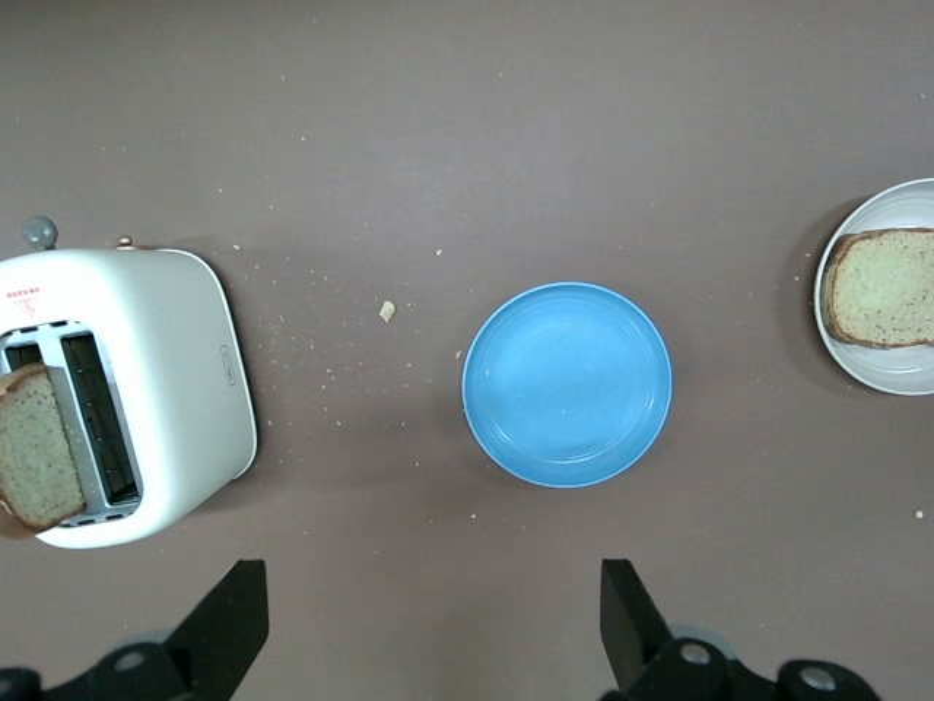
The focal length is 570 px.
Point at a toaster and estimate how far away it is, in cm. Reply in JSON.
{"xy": [127, 324], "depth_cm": 39.6}
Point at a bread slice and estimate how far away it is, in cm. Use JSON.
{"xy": [880, 270], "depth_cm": 51.0}
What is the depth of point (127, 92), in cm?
52.2
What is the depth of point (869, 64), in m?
0.51
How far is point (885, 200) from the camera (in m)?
0.51
